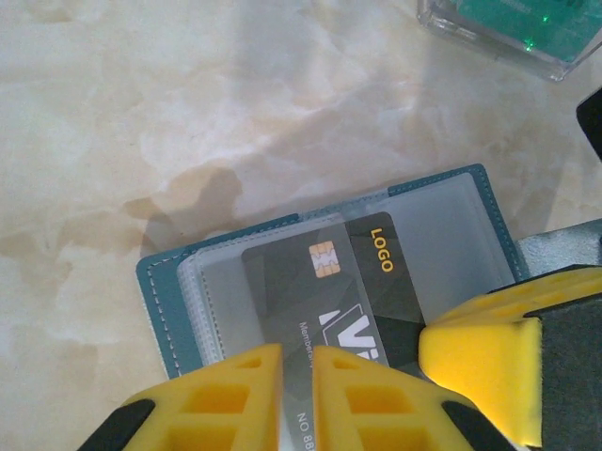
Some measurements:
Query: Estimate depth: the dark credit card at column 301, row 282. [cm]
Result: 12.4 cm.
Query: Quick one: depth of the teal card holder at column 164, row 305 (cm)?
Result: 11.2 cm.
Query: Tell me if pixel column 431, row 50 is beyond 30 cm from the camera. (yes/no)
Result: No.
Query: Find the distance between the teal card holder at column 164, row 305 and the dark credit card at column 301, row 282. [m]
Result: 0.044 m.
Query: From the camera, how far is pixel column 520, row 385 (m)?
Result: 0.092 m.
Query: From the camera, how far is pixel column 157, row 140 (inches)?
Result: 5.0 in.
